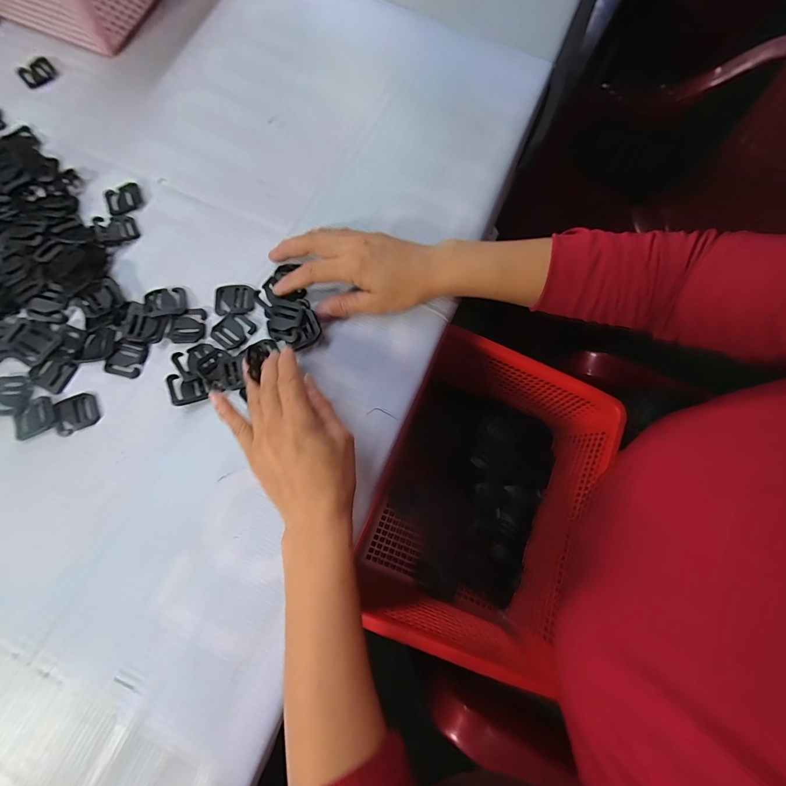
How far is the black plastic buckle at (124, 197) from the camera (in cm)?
36.6
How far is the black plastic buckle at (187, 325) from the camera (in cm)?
33.6
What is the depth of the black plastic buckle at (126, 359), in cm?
32.5
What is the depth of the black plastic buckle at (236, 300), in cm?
34.3
